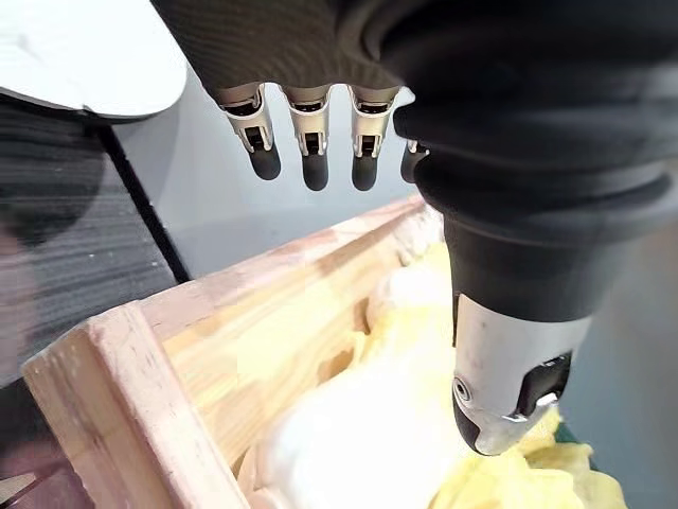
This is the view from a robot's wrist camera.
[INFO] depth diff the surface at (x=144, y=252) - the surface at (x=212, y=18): 5.7 centimeters
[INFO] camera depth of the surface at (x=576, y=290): 6.0 centimeters
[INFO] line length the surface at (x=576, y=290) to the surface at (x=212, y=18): 10.4 centimeters
